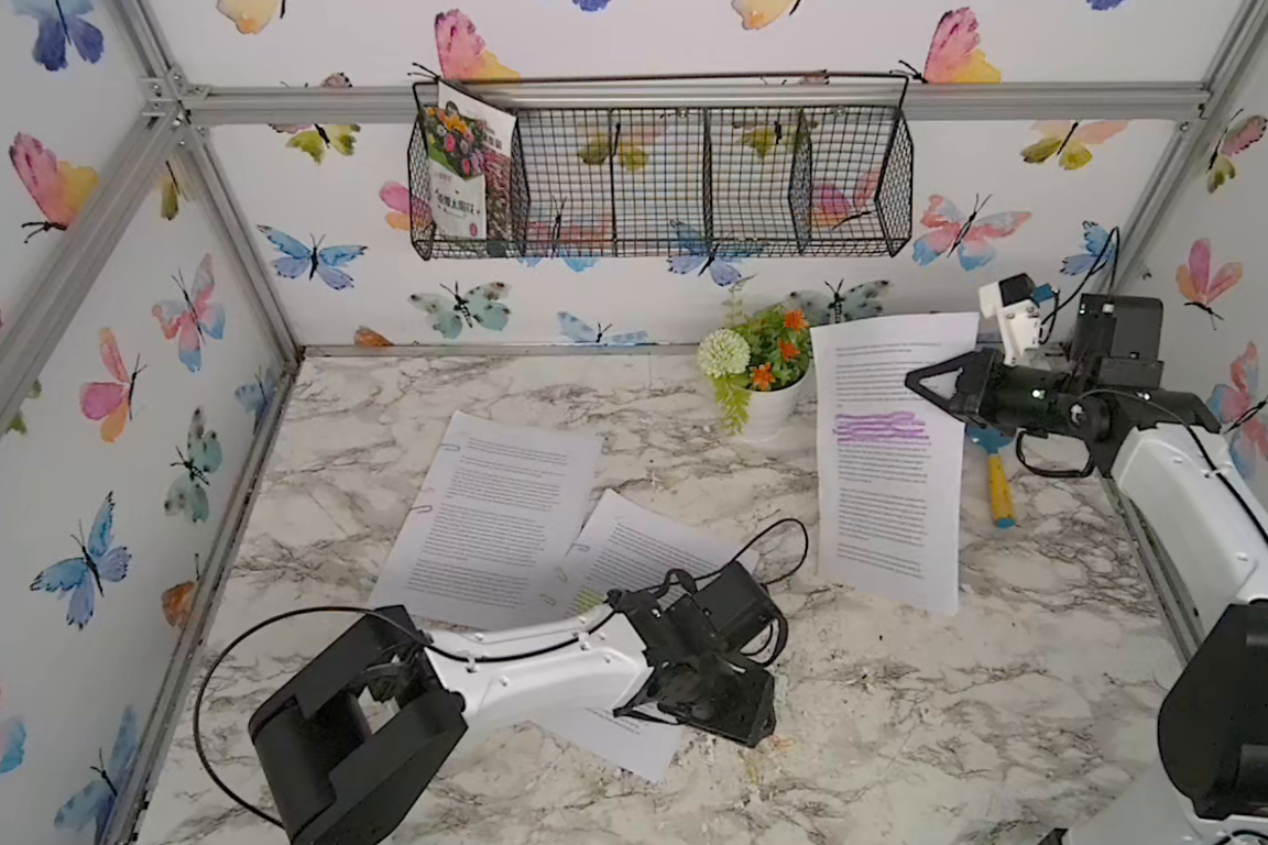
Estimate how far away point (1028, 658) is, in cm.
92.9
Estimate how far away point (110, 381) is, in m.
0.893
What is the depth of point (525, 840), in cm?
81.1
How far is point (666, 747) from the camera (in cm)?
86.6
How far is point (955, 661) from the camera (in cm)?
93.0
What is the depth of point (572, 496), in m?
1.070
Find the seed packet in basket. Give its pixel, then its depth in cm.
(463, 139), 90.1 cm
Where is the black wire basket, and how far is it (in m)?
(749, 162), 0.987 m
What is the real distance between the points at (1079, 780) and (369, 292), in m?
1.061
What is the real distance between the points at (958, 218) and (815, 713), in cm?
66.9
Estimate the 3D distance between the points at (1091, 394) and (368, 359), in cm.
97.5
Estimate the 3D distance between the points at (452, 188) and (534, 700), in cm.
62.0
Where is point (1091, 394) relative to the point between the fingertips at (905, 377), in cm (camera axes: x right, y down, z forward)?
8.5, 2.5, -19.5
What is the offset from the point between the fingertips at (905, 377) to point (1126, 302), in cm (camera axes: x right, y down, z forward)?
12.1, -5.0, -18.1
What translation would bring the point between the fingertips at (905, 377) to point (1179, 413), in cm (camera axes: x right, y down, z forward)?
13.4, 4.0, -22.6
